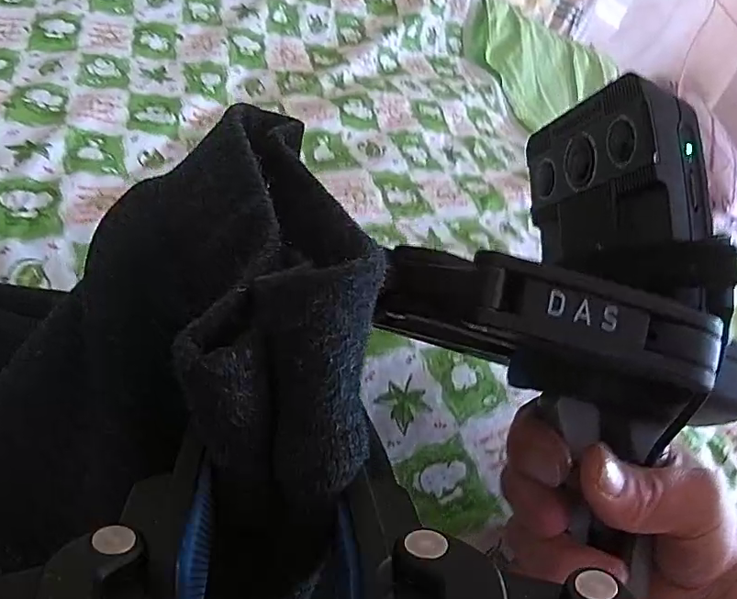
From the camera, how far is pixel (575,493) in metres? 0.186 metres.
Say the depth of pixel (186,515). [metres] 0.078 metres.
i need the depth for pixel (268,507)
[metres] 0.096 metres.
